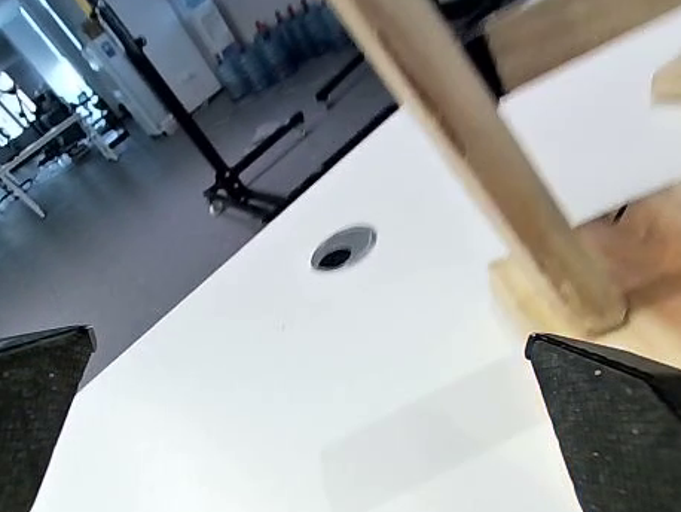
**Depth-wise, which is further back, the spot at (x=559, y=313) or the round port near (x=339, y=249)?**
My answer is the round port near (x=339, y=249).

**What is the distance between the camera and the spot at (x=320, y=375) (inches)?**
10.9 in or so.

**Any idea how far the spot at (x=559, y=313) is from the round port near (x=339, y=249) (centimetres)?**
My estimate is 20.3 cm.

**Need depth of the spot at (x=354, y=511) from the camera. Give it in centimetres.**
The camera is 19.9 cm from the spot at (x=354, y=511).

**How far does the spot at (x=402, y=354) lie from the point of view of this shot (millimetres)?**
The depth is 259 mm.

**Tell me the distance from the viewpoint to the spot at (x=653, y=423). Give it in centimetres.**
Approximately 6.1 cm.

